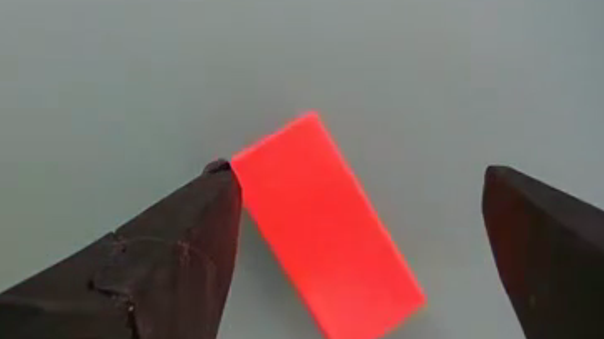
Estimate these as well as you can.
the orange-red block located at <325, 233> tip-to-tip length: 6 cm
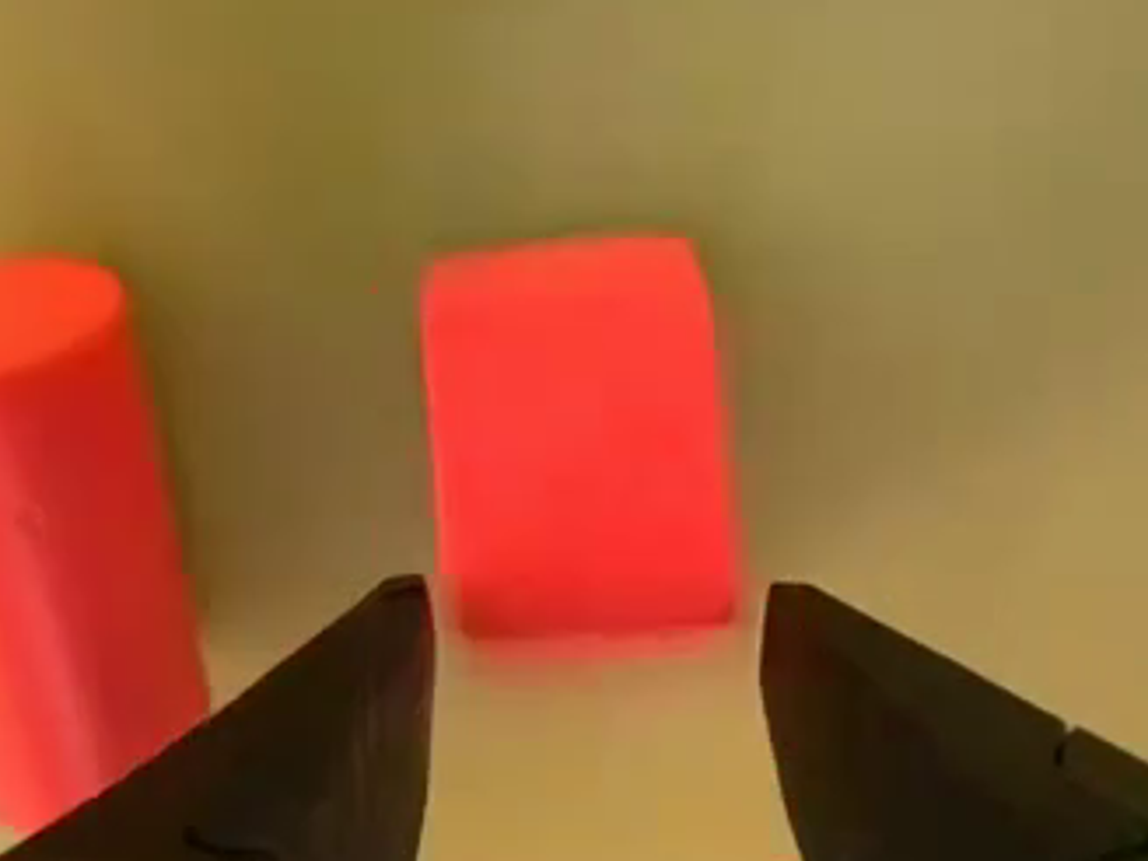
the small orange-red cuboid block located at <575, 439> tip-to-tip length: 4 cm
